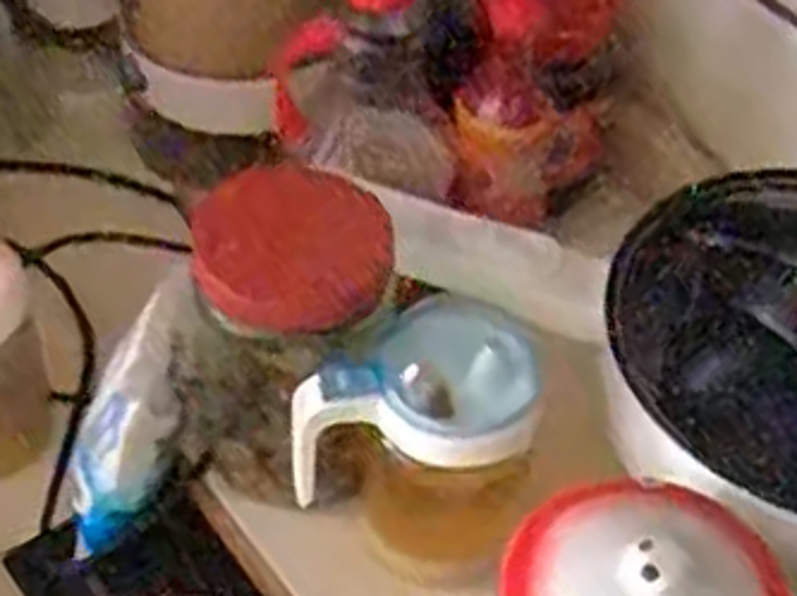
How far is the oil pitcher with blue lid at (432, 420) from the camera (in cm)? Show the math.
Edges: (432, 293), (432, 583)
Physical size ≈ 14.2 cm
Apparent size = 583 − 293 = 290 px
Focal length ≈ 1380 px
Distance from the camera = focal length × physical size ÷ apparent size = 1380 × 14.2 ÷ 290 = 67.6 cm
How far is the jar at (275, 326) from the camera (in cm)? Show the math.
Edges: (284, 161), (284, 506)
Physical size ≈ 17.3 cm
Apparent size = 506 − 161 = 345 px
Distance from the camera = focal length × physical size ÷ apparent size = 1380 × 17.3 ÷ 345 = 69.2 cm
